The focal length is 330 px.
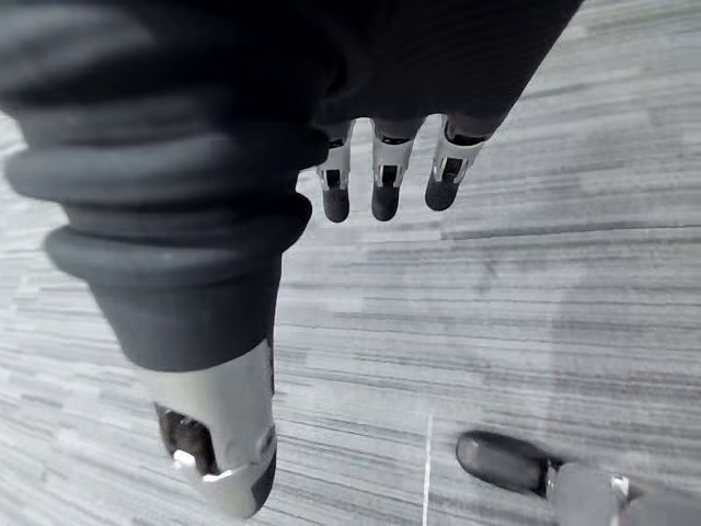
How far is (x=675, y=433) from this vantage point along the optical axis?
432mm

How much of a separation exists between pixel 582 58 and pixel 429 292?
54.7 centimetres

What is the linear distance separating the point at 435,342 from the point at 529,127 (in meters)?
0.453

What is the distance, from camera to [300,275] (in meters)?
0.763

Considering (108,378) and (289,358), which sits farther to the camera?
(108,378)

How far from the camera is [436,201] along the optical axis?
6.92 inches

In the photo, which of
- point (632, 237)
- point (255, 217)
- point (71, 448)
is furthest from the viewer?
point (71, 448)

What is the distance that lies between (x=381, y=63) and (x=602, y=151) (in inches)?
27.39

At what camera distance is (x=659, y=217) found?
515mm

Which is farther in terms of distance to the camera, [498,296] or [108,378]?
[108,378]

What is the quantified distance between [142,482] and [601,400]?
36.47 inches

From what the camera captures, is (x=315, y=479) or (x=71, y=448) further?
(x=71, y=448)

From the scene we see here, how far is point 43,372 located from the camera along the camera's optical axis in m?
1.082

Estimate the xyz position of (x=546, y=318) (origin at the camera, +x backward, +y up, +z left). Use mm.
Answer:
(-536, -69, -331)

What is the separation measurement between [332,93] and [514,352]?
22.60 inches

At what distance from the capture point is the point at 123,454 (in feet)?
2.666

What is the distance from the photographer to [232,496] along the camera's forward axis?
0.072m

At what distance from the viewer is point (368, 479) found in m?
0.569

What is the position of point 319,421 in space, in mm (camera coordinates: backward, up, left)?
(-637, -279, 42)

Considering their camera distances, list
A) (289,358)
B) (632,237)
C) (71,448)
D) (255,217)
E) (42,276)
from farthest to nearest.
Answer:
(42,276)
(71,448)
(289,358)
(632,237)
(255,217)

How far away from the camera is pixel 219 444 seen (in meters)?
0.064

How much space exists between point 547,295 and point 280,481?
58.4cm

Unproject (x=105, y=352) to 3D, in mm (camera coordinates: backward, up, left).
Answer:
(-969, -223, 686)
